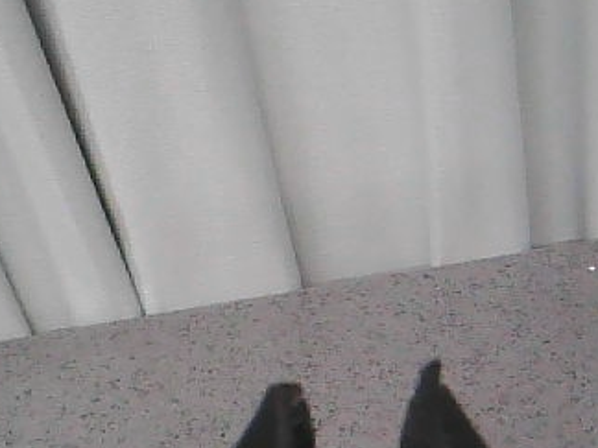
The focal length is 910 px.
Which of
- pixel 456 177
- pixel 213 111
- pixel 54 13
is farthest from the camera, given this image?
pixel 456 177

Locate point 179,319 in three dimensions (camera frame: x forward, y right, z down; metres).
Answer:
(0.597, -0.076, 0.062)

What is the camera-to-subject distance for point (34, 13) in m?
0.50

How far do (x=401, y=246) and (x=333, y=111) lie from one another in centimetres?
11.0

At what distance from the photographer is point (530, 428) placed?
0.48 m

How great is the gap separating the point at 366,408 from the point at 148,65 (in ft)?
0.74

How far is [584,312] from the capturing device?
1.803 feet

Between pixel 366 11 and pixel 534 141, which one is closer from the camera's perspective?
pixel 366 11

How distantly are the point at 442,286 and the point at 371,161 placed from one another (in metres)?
0.09

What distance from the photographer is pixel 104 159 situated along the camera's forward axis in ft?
1.78

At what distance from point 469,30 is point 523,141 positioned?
10.5 centimetres

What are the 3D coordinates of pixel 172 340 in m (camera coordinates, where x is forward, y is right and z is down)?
(0.583, -0.079, 0.073)

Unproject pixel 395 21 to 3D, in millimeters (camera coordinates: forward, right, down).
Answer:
(538, 58, -122)

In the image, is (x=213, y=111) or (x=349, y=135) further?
(x=349, y=135)

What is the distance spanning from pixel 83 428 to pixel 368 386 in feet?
0.53

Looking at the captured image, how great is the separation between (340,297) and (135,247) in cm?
13.4

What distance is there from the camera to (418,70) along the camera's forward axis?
533 mm

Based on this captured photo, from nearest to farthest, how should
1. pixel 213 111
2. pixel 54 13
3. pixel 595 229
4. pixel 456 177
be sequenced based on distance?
pixel 54 13 < pixel 213 111 < pixel 456 177 < pixel 595 229

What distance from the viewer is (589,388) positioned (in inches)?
19.63

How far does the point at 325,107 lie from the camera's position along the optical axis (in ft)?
1.88

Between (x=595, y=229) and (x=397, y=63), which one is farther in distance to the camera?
(x=595, y=229)

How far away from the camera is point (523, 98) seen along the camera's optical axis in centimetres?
57.0

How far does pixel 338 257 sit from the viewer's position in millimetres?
634
